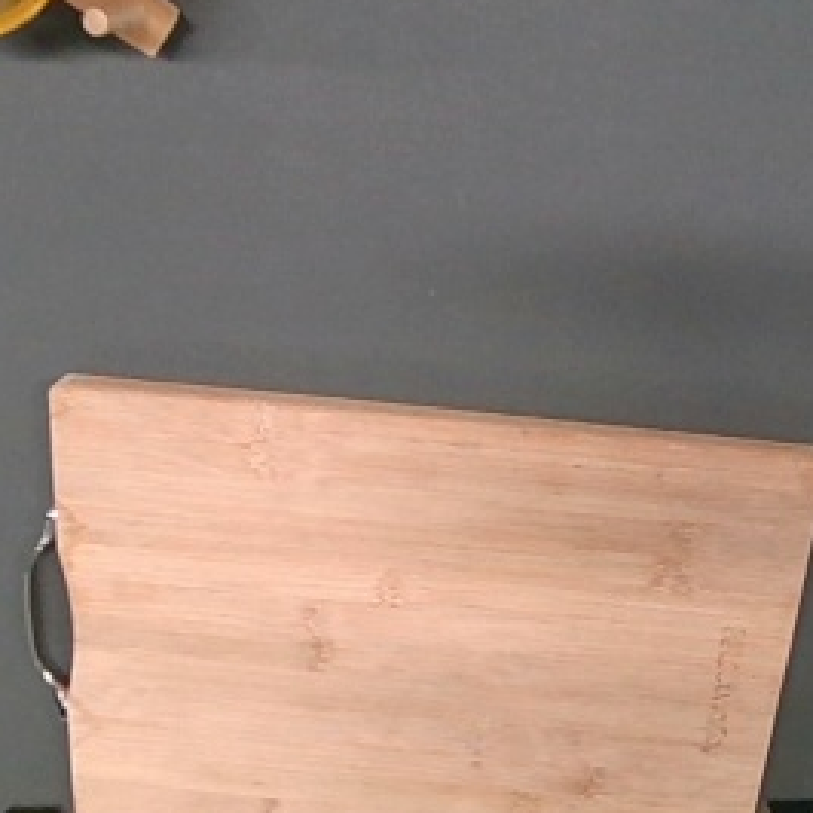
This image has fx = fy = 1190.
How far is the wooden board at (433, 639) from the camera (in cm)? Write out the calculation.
Physical size ≈ 32.6 cm
Edge pixels: (70, 603), (785, 674)
Size in pixels = sqrt((785 - 70)^2 + (674 - 603)^2) = 719 px
Depth = focal length * physical size / size in pixels = 1190 * 32.6 / 719 = 54.0 cm
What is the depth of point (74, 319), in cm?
50.2
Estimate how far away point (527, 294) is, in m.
0.490
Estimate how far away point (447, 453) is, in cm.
50.3
